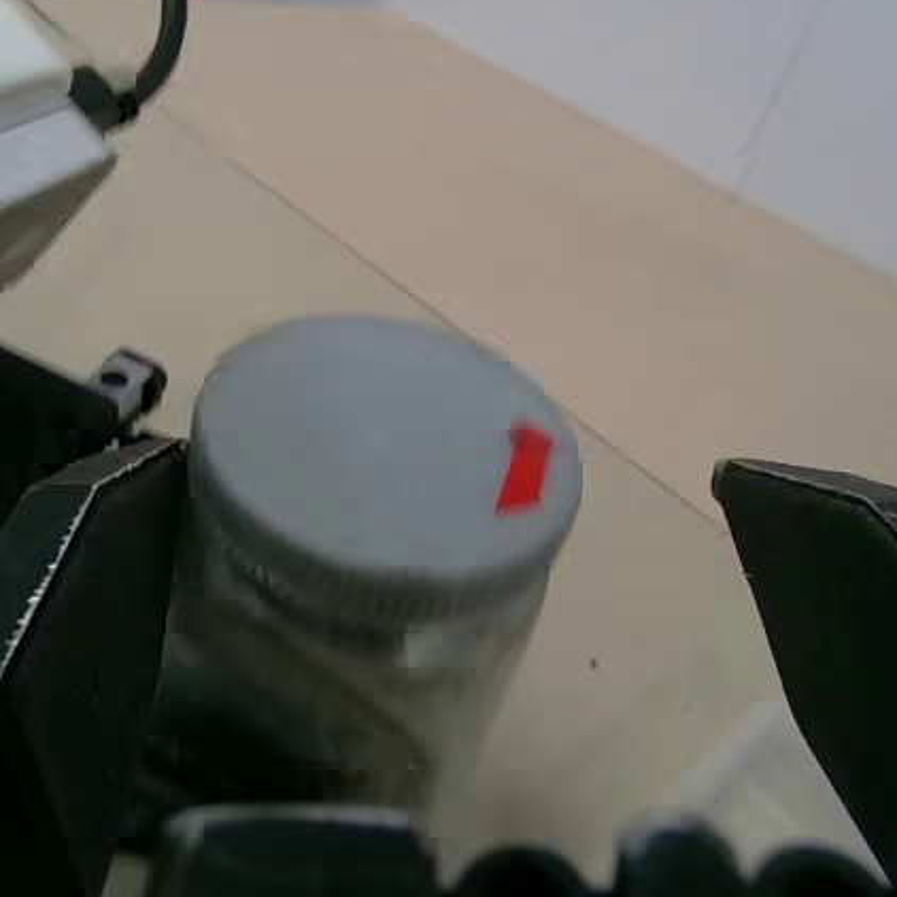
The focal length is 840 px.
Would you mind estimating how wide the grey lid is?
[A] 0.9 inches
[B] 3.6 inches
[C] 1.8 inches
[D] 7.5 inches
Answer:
[C] 1.8 inches
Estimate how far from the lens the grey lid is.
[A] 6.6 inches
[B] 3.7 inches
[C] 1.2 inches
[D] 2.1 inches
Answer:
[B] 3.7 inches
